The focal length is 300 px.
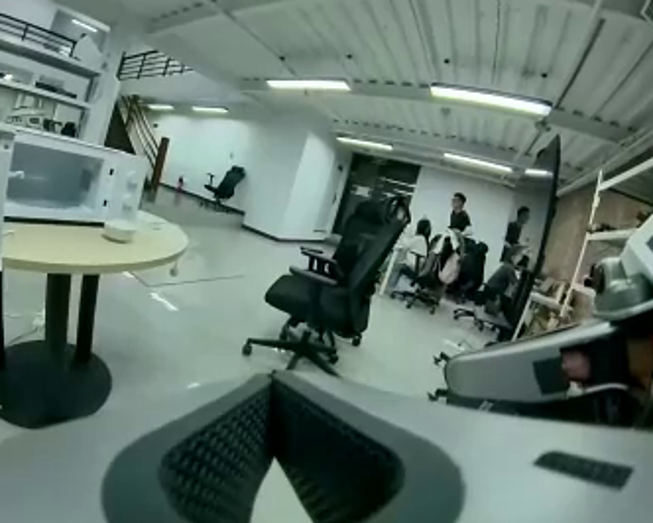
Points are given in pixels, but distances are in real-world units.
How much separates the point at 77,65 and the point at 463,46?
13.228ft

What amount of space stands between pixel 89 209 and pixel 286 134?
4975 millimetres

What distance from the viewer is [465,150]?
5068 millimetres

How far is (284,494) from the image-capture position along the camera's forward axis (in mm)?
982

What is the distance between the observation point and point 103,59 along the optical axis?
95.70 inches

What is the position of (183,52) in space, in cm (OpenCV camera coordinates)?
(-202.2, -312.0, 342.4)

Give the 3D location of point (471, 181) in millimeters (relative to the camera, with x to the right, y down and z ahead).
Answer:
(2702, -1407, 5260)

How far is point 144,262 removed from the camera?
0.673m

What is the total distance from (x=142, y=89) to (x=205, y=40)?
2505mm

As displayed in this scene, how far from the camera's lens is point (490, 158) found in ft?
16.258

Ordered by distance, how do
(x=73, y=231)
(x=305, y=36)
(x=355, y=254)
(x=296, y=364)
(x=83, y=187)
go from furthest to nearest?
(x=305, y=36) > (x=355, y=254) > (x=296, y=364) > (x=83, y=187) > (x=73, y=231)

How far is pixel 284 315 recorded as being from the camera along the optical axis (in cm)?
256.2

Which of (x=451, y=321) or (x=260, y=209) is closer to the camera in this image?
(x=451, y=321)

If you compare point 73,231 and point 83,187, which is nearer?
point 73,231

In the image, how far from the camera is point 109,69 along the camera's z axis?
101.14 inches

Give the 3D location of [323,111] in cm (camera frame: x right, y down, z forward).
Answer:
(1.5, -285.7, 526.1)

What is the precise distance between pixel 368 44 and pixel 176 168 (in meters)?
4.619

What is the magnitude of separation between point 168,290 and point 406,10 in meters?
3.188

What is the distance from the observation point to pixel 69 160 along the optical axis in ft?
2.141

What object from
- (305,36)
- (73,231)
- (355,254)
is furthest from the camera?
(305,36)

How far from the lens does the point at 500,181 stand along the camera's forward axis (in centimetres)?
511.8

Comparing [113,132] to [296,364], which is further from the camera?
[113,132]

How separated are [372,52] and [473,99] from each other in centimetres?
128.8
